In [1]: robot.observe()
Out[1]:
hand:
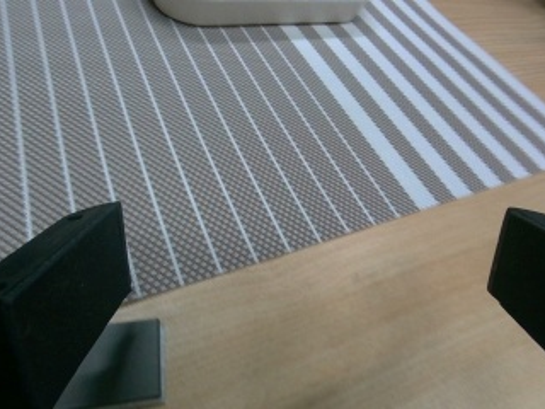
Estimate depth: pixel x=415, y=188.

Roughly 16.4 cm

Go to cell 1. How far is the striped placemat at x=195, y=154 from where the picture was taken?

Roughly 14.9 cm

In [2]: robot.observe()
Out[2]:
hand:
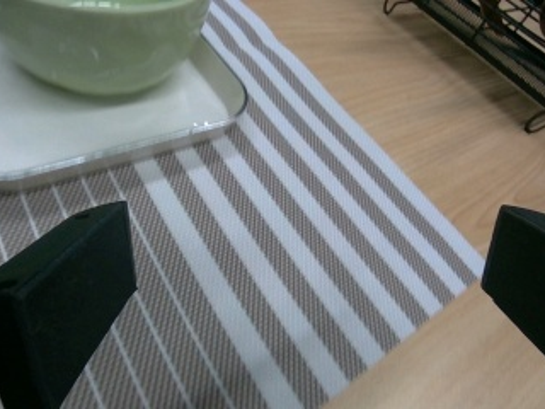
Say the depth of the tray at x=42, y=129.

Roughly 18.6 cm

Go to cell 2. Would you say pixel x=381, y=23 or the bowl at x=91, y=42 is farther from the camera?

Pixel x=381, y=23

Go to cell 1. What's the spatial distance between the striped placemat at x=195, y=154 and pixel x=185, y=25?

Roughly 9.6 cm

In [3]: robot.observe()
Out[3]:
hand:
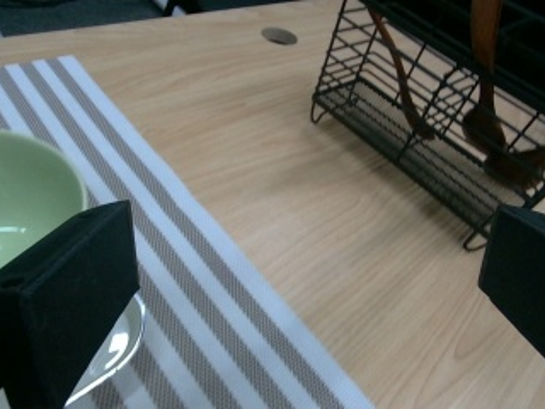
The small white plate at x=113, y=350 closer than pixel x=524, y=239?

No

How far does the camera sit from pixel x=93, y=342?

Roughly 7.3 cm

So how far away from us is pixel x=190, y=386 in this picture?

Roughly 19.6 cm

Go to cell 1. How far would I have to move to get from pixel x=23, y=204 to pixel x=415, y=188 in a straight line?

Roughly 15.2 cm

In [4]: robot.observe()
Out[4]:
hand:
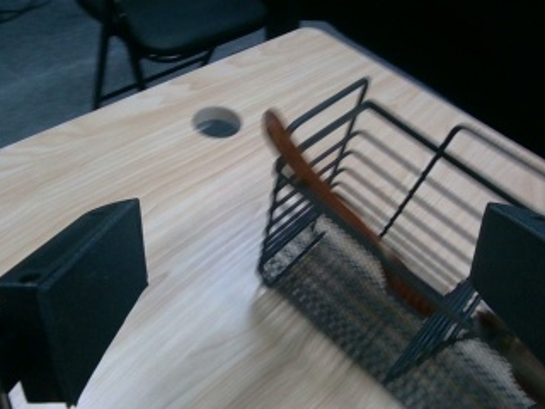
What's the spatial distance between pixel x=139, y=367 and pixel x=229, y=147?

Roughly 20.7 cm

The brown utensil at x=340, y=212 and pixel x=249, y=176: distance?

Roughly 18.4 cm

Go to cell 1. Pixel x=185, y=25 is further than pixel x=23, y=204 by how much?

Roughly 8.1 cm

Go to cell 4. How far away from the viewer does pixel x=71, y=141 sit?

Roughly 33.6 cm

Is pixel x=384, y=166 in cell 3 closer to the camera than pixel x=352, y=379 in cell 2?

No

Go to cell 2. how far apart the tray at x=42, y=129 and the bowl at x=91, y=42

Roughly 5.7 cm

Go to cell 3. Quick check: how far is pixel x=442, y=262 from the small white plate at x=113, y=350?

Roughly 24.0 cm

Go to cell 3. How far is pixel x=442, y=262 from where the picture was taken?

Roughly 28.9 cm

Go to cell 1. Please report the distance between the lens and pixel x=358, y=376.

Roughly 11.0 cm

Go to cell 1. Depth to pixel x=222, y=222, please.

Roughly 13.2 cm

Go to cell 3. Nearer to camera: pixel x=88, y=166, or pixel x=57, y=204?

Pixel x=57, y=204

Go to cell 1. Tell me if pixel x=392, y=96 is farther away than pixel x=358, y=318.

Yes

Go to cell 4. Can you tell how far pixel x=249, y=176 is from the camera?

Roughly 33.8 cm

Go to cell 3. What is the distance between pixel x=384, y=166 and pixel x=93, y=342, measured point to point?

Roughly 32.2 cm

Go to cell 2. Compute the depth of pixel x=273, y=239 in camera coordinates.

Roughly 18.5 cm

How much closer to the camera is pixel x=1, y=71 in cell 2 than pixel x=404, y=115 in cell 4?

23.0 cm

